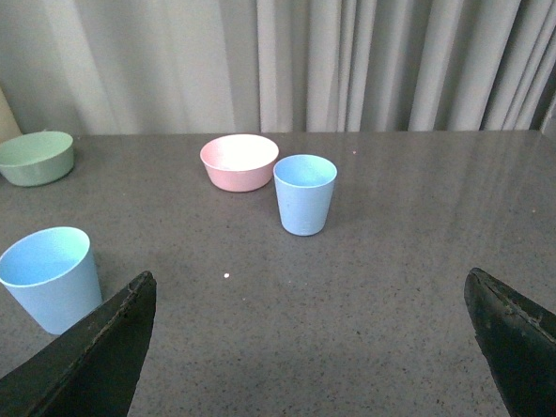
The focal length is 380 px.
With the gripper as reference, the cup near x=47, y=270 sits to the left.
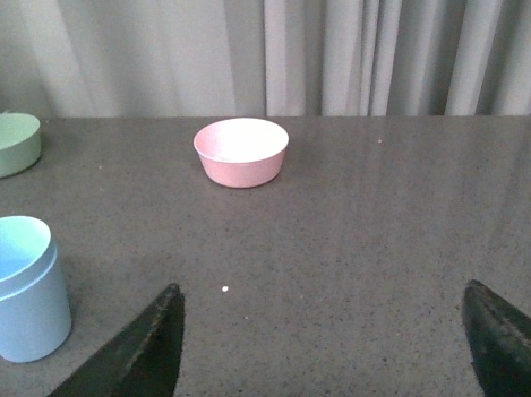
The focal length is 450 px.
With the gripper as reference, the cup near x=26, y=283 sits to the left.
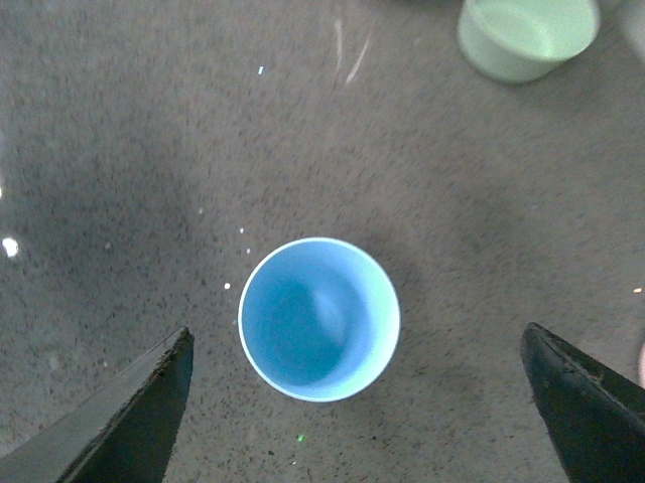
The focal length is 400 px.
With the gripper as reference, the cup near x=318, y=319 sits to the left.
